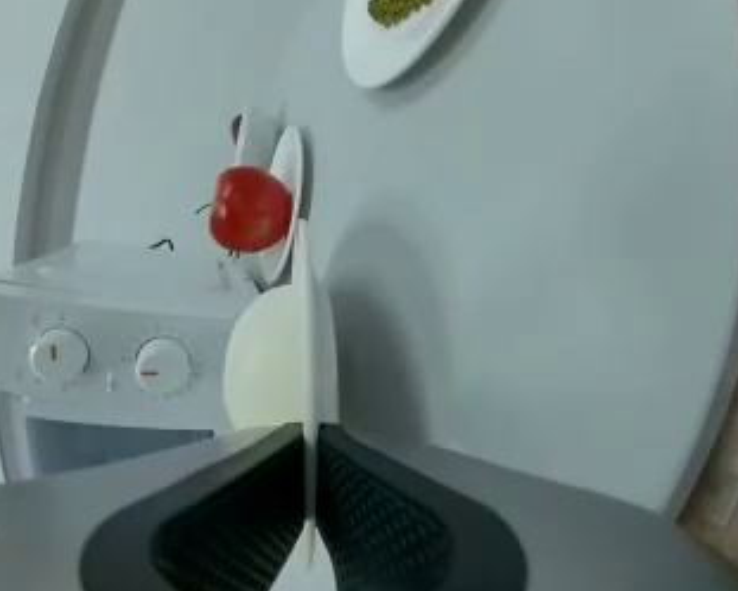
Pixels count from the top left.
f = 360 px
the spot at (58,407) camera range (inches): 9.4
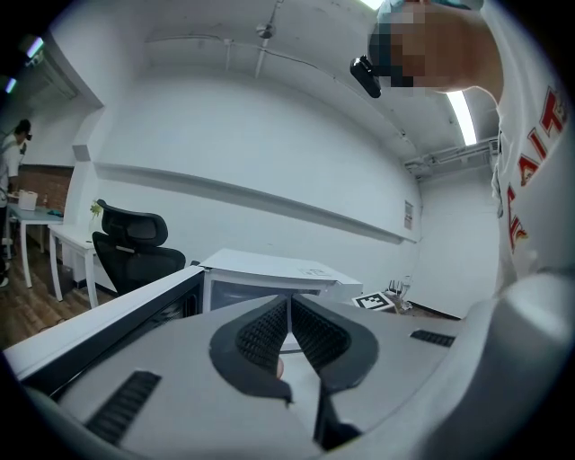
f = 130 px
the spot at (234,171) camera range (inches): 46.6
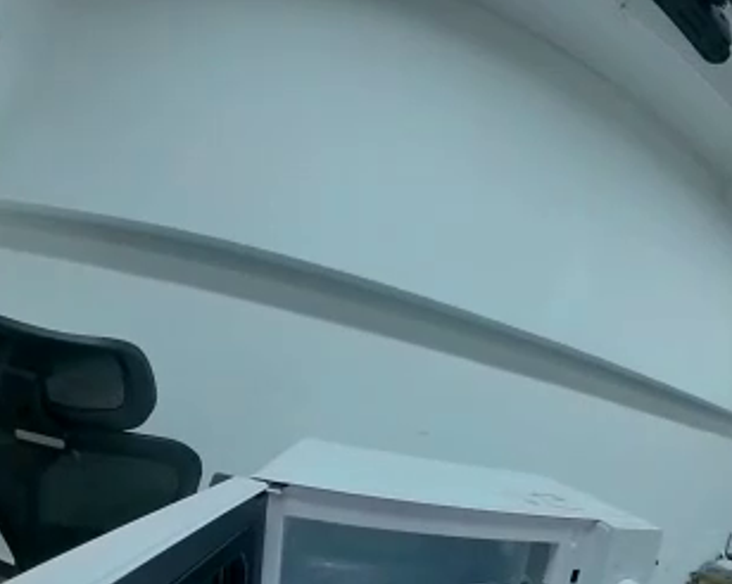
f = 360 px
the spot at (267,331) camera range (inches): 56.9
